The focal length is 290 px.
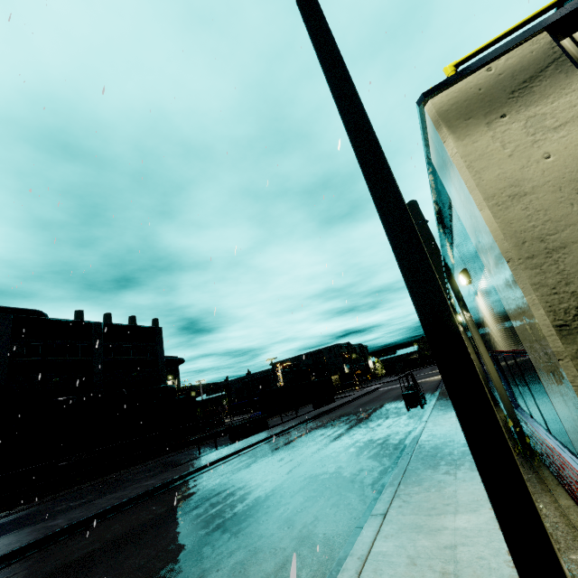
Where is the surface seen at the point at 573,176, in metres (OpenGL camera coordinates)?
(2.04, 0.81, -2.07)

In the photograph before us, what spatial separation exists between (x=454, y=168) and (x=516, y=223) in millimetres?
744

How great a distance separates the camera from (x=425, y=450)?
921 centimetres

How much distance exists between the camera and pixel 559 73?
2.23 meters

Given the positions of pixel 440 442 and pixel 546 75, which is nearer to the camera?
pixel 546 75

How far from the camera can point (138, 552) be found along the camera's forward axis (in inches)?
294

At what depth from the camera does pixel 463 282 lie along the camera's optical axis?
20.0ft

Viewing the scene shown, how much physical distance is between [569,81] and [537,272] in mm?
1494

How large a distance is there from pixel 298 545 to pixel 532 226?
23.2 ft

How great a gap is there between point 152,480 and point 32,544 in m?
6.04

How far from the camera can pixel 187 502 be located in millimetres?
10773

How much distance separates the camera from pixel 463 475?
667cm

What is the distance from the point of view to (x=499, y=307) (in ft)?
14.2

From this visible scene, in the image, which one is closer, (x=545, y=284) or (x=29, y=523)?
(x=545, y=284)

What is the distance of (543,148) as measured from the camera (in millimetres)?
2193

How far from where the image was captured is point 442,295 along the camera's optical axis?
1640 mm

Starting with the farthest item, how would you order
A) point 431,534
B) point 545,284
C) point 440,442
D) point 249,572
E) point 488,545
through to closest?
point 440,442
point 249,572
point 431,534
point 488,545
point 545,284

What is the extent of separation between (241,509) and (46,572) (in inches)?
202

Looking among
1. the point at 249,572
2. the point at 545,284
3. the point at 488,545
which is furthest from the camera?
the point at 249,572

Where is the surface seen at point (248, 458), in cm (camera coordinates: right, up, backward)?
(-229, -963, -1644)

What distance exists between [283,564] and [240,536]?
202 cm

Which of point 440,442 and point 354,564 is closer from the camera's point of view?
point 354,564

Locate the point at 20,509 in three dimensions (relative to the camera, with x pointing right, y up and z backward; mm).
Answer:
(-15209, -12500, -16359)
